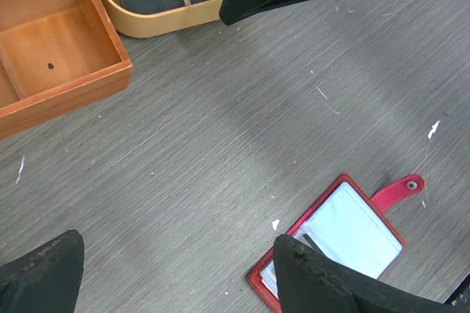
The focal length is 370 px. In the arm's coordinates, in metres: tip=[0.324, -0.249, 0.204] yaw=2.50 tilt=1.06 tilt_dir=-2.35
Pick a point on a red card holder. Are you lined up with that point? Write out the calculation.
Red card holder: at (406, 187)
Going straight down, the gripper lands at: (132, 248)
Gap right in the image ≈ 0.277 m
Gap up in the image ≈ 0.062 m
Image right, in the arm's axes = (cos(yaw), sin(yaw)) = (cos(2.50), sin(2.50)) = (-0.801, 0.598)
Image up, in the arm's axes = (-sin(yaw), cos(yaw)) = (-0.598, -0.801)
Move = gap right · image right + gap up · image up = 0.277 · (-0.801, 0.598) + 0.062 · (-0.598, -0.801) = (-0.259, 0.116) m
Target = tip + move = (0.324, -0.249) + (-0.259, 0.116) = (0.065, -0.133) m
Length of the move = √((-0.259)² + 0.116²) = 0.284 m
Lined up (within 0.02 m)? 0.284 ≥ 0.02, so no
